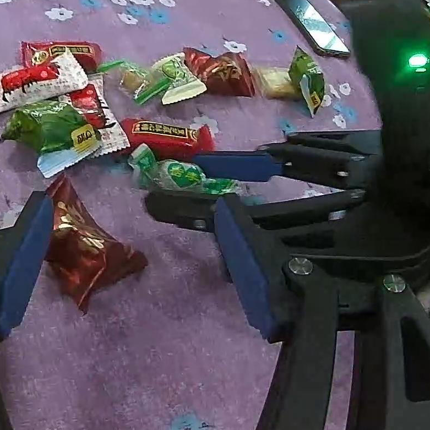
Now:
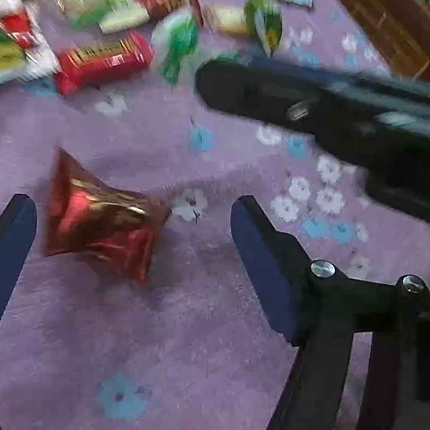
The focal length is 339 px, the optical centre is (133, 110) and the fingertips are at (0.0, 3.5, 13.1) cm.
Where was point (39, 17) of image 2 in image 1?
[105, 91]
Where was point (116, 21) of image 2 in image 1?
[176, 94]
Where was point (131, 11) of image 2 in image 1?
[189, 83]
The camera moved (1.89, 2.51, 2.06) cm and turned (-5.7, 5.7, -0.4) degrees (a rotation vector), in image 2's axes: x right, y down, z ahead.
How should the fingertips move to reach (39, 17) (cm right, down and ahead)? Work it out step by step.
In image 1: (105, 91)
Lens distortion: too large to triangulate
Estimated depth: about 22.8 cm
Right of the camera: about -6.6 cm
Down from the camera: about -6.6 cm
Offset = (right, down, depth) - fingertips = (-6.6, -6.6, 22.8) - (0.0, 3.5, 13.1) = (-6.6, -10.1, 9.7) cm
Between the fingers? no
